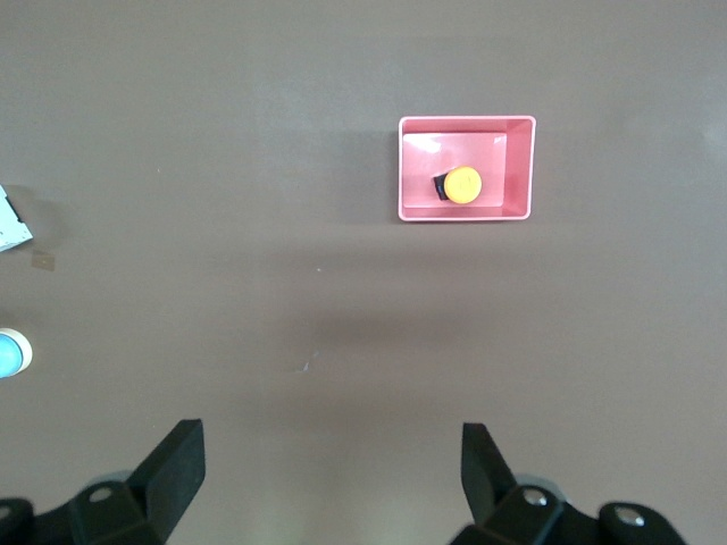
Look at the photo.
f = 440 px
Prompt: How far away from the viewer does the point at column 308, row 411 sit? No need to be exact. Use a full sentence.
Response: Seen from the camera, the point at column 308, row 411 lies at a depth of 606 mm.

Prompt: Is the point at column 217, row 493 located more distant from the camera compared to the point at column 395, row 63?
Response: Yes.

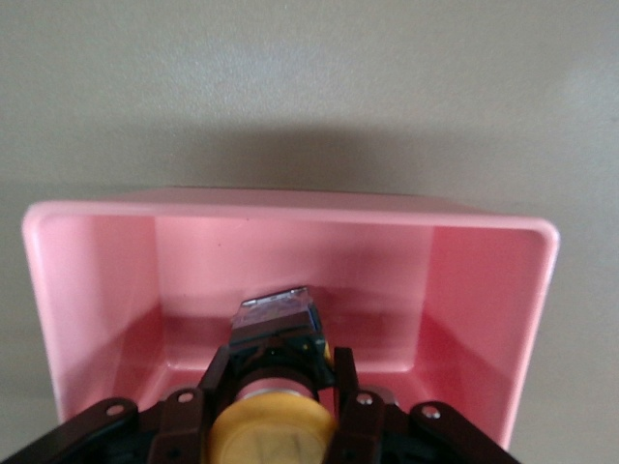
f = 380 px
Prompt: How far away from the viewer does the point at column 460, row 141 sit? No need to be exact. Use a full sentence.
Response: Seen from the camera, the point at column 460, row 141 lies at a depth of 167 mm.

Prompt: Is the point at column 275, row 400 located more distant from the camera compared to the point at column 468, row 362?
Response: No.

